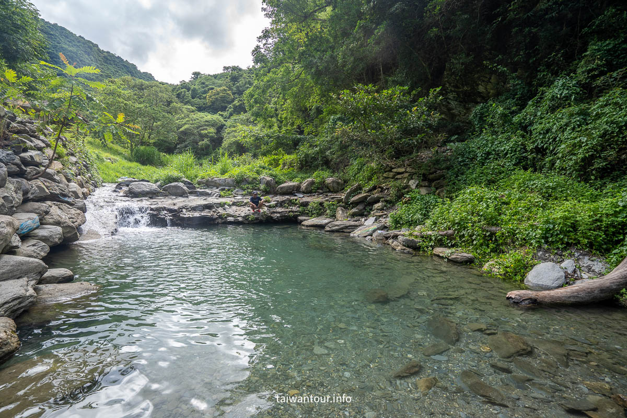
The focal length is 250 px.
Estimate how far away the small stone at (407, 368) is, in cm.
255.7
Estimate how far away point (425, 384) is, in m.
2.363
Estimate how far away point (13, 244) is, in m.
4.449
